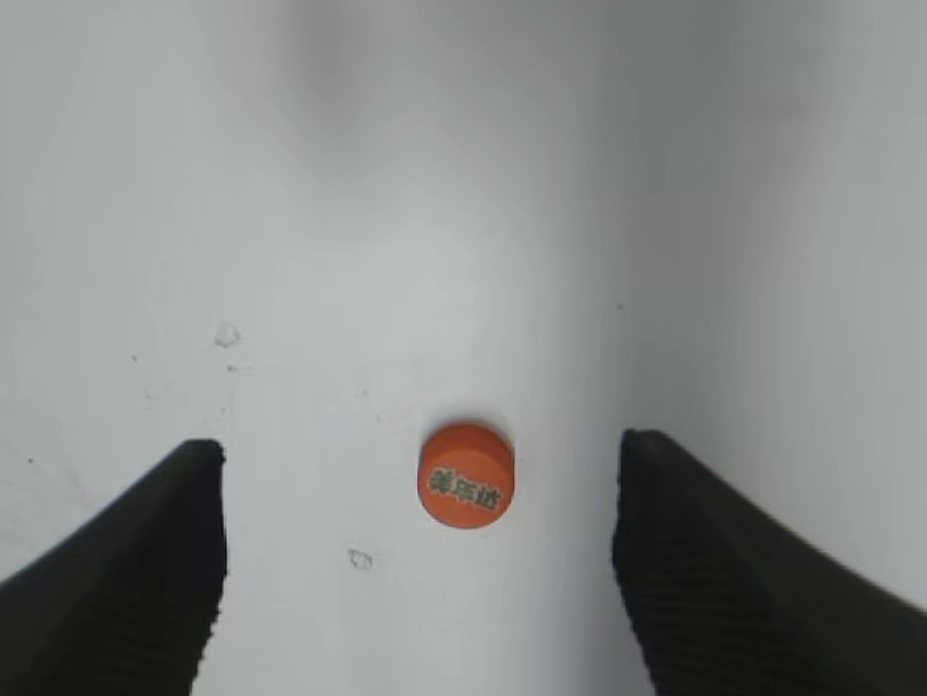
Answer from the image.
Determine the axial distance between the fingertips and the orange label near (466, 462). The orange label near (466, 462) is 9 cm ahead.
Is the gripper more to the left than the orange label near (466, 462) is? Yes.
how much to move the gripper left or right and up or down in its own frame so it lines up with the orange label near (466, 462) It's 1 cm to the right and 5 cm down.
